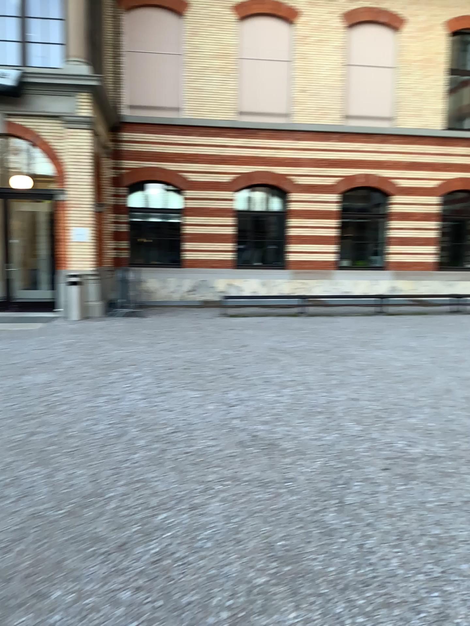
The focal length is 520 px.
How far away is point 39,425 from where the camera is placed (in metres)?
4.49

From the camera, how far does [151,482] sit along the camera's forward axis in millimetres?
3488

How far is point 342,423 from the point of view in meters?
4.65

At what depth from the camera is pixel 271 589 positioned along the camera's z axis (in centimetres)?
240

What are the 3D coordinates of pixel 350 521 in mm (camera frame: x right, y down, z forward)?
(675, 1250, 3006)

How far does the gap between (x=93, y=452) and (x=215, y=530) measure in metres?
1.46

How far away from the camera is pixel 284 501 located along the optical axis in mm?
3234

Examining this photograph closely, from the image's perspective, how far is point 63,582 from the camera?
2443 mm

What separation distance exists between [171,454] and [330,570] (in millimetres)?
1696

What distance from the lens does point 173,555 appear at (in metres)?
2.65

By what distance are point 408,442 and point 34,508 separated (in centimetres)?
284

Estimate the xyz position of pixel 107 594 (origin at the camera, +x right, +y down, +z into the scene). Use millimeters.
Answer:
(-576, 1315, 2357)

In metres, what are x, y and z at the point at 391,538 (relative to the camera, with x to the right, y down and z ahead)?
(0.86, 1.27, 2.83)

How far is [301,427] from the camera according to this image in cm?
454

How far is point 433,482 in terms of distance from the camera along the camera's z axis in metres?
3.53
